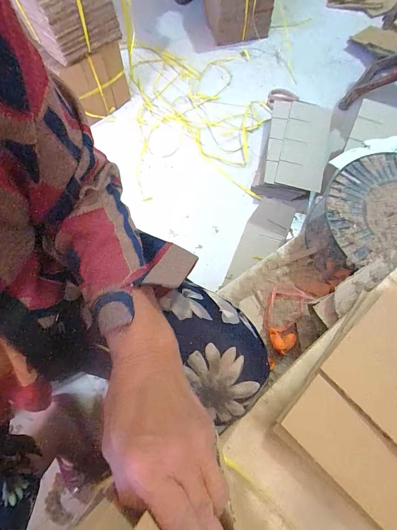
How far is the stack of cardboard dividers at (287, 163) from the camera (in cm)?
91.3
